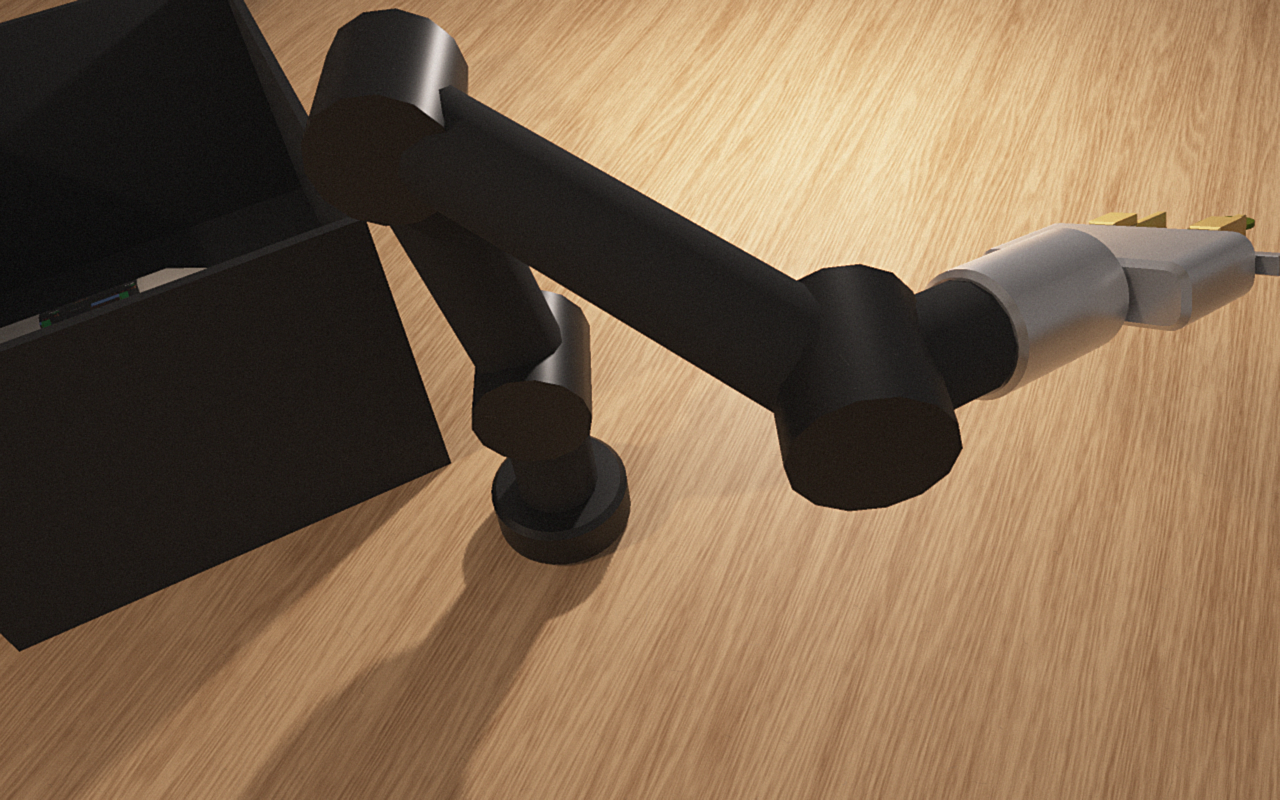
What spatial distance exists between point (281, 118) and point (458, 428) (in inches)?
11.70

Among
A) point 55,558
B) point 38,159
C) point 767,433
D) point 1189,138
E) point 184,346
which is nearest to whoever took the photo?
point 184,346

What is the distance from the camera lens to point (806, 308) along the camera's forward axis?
1.374ft

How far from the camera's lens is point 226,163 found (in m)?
0.953

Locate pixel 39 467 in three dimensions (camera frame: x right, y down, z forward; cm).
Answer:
(-34.2, 3.8, 60.2)

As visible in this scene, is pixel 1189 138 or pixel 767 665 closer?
pixel 767 665

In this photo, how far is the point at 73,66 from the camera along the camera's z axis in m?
0.843

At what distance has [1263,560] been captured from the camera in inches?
25.46

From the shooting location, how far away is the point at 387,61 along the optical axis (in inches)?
18.07

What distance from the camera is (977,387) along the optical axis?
17.34 inches

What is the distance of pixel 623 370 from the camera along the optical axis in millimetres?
805

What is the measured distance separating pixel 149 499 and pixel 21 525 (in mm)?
69

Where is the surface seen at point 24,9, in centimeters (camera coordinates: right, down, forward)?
(-77.0, -48.9, 132.5)

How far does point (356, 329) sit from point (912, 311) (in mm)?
355

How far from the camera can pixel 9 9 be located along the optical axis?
132.9 centimetres

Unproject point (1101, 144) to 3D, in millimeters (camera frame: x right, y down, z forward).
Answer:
(410, -227, 941)

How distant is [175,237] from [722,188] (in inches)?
19.69

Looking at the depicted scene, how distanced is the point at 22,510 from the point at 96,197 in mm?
402

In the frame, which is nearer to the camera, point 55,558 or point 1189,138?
point 55,558

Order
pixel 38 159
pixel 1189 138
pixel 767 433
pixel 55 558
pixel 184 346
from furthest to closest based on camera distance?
pixel 1189 138 > pixel 38 159 > pixel 767 433 > pixel 55 558 > pixel 184 346

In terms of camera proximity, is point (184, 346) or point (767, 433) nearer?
point (184, 346)

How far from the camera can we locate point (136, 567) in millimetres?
684

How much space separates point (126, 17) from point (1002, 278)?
2.384ft
